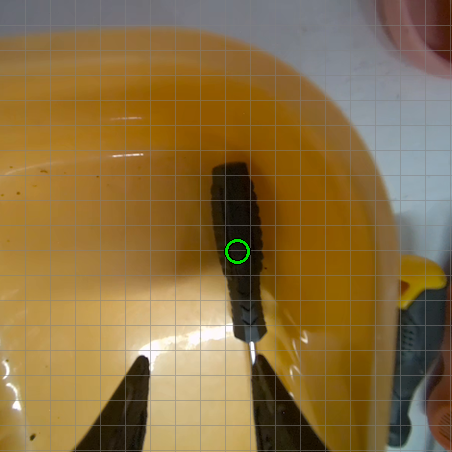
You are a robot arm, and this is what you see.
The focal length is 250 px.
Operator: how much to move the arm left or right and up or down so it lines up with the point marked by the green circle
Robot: 1.5 centimeters right, 3.7 centimeters up
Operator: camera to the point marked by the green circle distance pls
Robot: 9.4 centimeters
